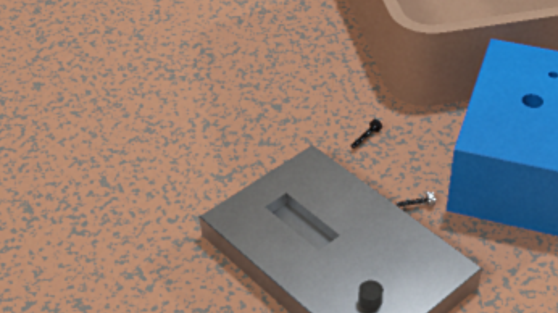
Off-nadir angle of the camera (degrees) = 47
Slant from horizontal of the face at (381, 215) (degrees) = 0
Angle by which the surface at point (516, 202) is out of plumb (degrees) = 0
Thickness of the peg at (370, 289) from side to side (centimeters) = 1
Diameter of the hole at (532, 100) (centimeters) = 1
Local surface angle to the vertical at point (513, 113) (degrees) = 90
